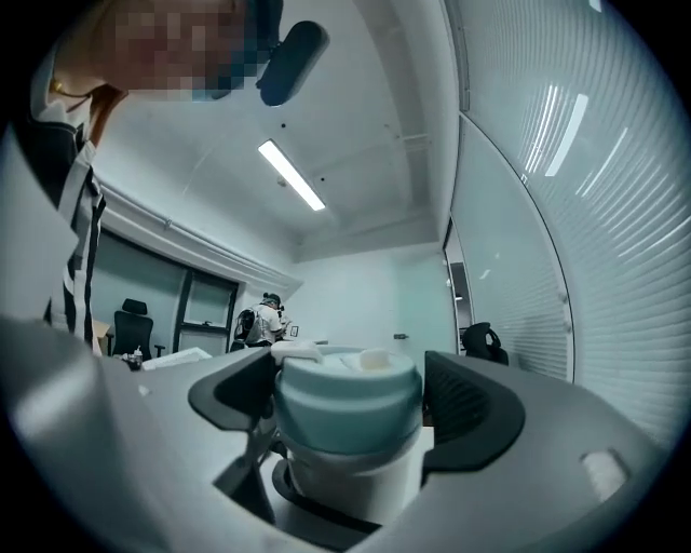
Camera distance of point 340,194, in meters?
2.880 m
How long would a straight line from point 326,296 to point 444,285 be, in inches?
80.7 in
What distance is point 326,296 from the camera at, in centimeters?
307.0 cm
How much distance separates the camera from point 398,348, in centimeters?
224.9 cm
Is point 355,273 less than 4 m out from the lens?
yes
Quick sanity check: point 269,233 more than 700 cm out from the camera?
no
